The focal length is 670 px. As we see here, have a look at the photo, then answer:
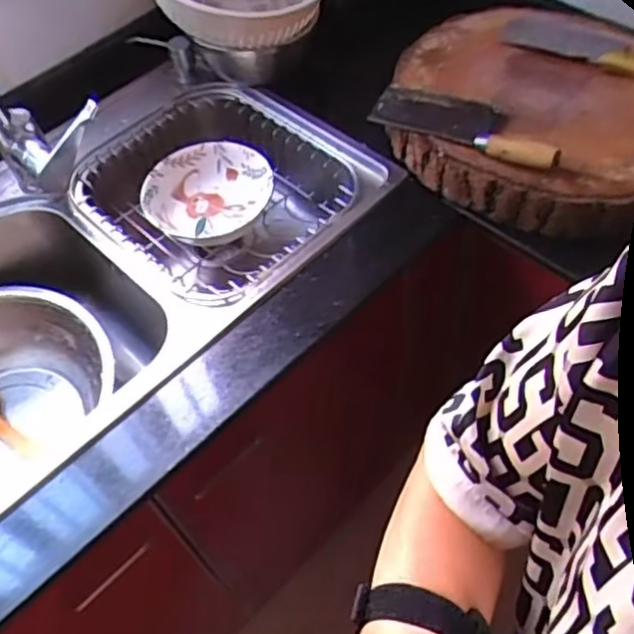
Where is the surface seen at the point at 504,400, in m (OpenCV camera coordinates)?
(0.102, 0.045, 0.362)

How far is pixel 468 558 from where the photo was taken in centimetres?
38.0

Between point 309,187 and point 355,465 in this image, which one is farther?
point 355,465

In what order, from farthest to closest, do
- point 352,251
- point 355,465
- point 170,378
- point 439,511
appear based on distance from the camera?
point 355,465 > point 352,251 > point 170,378 > point 439,511

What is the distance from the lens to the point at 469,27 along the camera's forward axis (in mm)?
884

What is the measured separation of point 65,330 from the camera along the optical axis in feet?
3.14

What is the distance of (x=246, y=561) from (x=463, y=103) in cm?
90.4

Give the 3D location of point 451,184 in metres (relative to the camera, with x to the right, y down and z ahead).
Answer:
(0.159, -0.157, 0.796)

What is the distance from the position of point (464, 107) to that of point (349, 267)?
246mm

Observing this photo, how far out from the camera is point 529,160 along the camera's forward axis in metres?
0.75

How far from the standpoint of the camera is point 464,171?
2.527ft

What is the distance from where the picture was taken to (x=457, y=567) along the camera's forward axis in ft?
1.23

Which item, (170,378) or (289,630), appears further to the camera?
(289,630)

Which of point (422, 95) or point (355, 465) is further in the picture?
point (355, 465)

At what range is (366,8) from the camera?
3.276ft

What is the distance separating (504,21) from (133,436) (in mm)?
696

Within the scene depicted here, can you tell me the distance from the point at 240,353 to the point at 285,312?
0.231ft

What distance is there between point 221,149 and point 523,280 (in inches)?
21.52

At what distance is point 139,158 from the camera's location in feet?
3.21

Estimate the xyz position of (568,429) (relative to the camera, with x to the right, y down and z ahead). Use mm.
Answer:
(113, 51, 302)

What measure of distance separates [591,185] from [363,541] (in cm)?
89.5

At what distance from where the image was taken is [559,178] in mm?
746

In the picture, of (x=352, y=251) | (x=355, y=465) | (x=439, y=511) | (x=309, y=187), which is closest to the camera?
(x=439, y=511)
